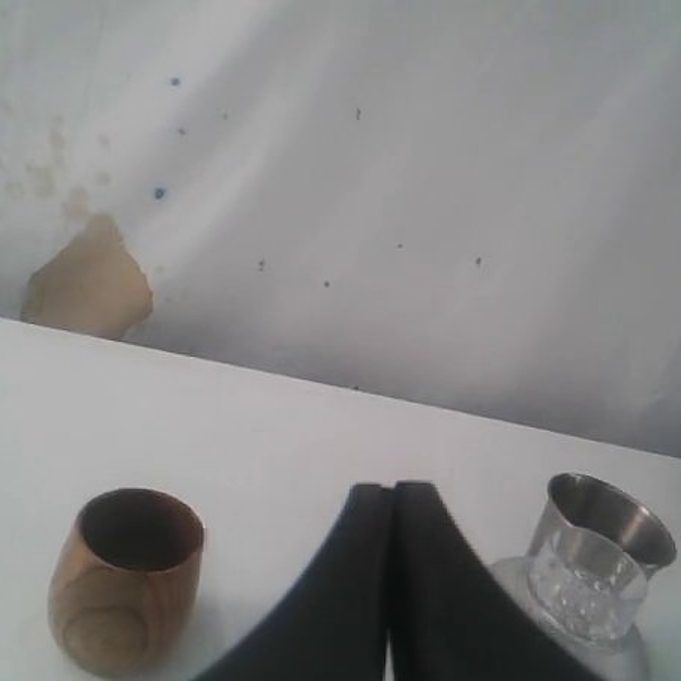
How far off is the frosted dome cap at [584, 590] from the small round-bellied brown wooden cup at [125, 578], in millimetres? Just the number. -> 268
Can the hand, opened 38 mm, get around the small round-bellied brown wooden cup? Answer yes or no. -> No.
Estimate how far from the lens the frosted dome cap is. Report lengths in millimetres. Just the number. -> 455
